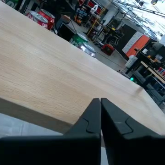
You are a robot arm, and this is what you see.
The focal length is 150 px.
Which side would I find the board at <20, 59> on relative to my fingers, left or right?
left

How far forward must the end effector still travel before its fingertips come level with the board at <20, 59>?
28 millimeters

